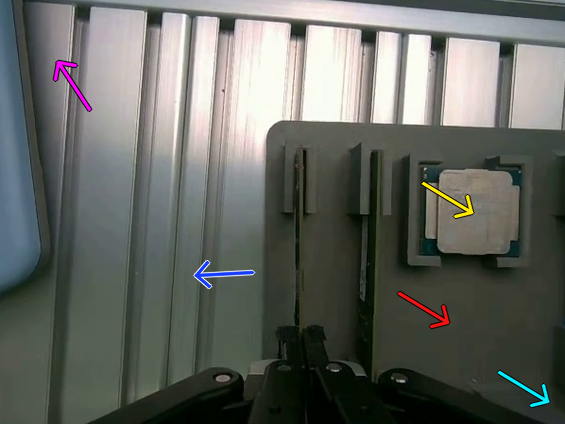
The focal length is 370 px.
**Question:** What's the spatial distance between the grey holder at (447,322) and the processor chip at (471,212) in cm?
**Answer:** My estimate is 6.2 cm.

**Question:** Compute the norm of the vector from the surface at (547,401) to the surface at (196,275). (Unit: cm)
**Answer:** I'd say 20.5 cm.

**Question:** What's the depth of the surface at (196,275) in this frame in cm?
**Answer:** 20.4 cm or so.

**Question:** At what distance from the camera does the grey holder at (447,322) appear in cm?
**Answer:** Somewhere near 20.3 cm.

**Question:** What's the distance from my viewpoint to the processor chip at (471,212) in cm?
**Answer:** Depth: 19.0 cm.

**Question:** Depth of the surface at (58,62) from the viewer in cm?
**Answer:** The camera is 20.0 cm from the surface at (58,62).

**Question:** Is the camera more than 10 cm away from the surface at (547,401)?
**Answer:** Yes.

